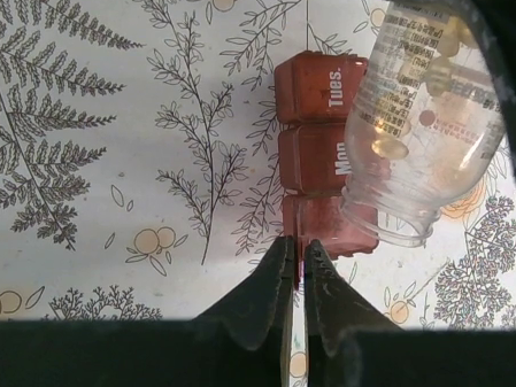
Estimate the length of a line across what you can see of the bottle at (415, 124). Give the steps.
Real span ≈ 4.6 cm
Opposite edges: (354, 102), (493, 152)
Span in the image = sqrt((493 - 354)^2 + (152 - 102)^2) = 148 px
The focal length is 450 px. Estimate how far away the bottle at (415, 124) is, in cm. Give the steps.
Distance from the camera = focal length * real span / span in the image = 450 * 4.6 / 148 = 14.0 cm
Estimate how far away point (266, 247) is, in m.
0.205
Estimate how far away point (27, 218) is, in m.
0.165
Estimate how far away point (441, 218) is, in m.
0.246
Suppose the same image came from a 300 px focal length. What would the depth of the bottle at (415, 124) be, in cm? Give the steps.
Distance from the camera = focal length * real span / span in the image = 300 * 4.6 / 148 = 9.3 cm
